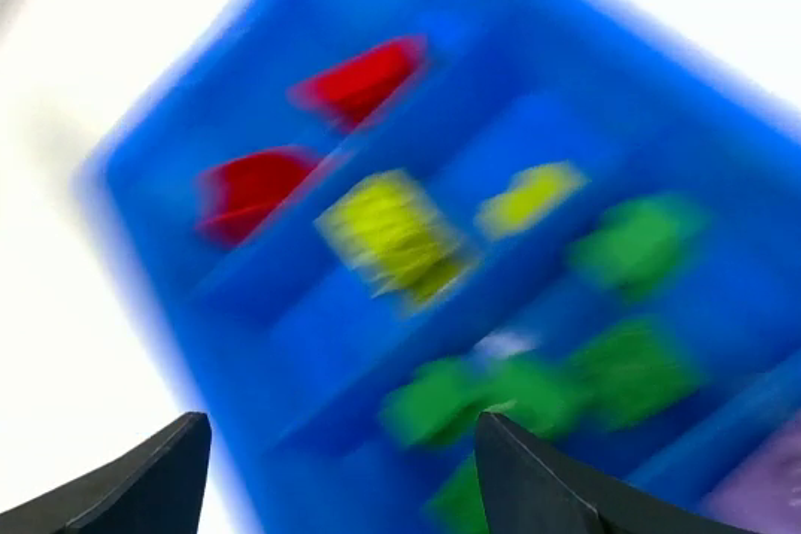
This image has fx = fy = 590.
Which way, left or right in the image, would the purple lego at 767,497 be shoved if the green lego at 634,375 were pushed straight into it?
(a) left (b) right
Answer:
(b) right
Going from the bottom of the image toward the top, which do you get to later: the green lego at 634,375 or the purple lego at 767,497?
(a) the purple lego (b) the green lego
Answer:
(b) the green lego
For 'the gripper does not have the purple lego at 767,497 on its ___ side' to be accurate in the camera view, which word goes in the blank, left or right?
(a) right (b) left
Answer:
(b) left
